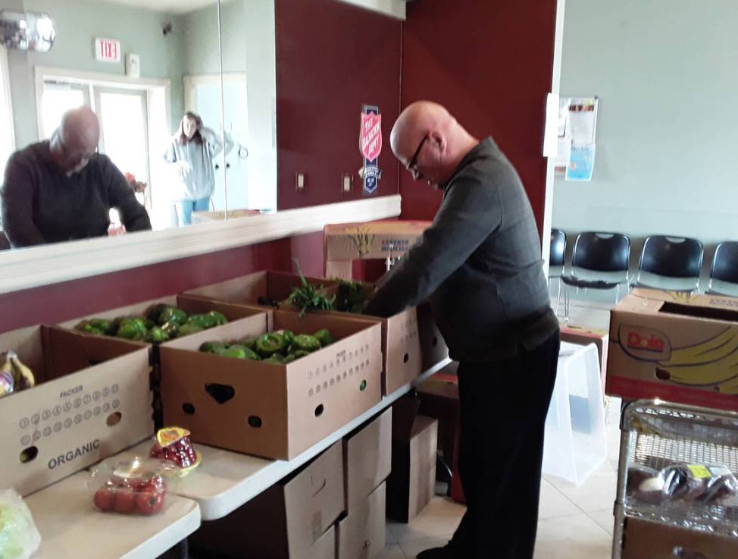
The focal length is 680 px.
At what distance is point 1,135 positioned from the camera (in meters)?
1.90

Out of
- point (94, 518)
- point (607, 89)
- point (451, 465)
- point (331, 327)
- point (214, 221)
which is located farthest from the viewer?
point (607, 89)

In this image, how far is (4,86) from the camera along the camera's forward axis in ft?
6.19

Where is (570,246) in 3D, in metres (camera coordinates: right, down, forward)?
(1.86, -0.31, 6.20)

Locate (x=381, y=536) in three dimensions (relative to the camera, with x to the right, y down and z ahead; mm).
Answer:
(47, 970, 2541)

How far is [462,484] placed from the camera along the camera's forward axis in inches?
95.1

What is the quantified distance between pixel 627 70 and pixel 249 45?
4060 mm

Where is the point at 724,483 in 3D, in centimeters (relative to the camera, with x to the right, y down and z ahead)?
(99, 57, 186)

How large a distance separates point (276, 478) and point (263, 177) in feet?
5.26

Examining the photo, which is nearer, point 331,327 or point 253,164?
point 331,327

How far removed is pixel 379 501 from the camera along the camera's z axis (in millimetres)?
2486

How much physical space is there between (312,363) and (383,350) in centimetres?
44

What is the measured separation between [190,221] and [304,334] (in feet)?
2.41

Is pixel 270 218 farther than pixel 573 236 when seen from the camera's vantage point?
No

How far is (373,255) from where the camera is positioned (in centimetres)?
284

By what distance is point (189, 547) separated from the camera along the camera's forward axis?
7.00 ft

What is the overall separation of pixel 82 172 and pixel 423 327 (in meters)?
1.20

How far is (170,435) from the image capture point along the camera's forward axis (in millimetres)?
1561

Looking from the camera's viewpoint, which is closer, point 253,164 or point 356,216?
point 253,164

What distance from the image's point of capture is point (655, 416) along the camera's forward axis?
1639 mm

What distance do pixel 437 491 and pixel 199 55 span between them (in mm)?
2088

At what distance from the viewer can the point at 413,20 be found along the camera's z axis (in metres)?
3.66

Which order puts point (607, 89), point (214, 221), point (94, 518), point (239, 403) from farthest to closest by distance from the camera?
point (607, 89)
point (214, 221)
point (239, 403)
point (94, 518)
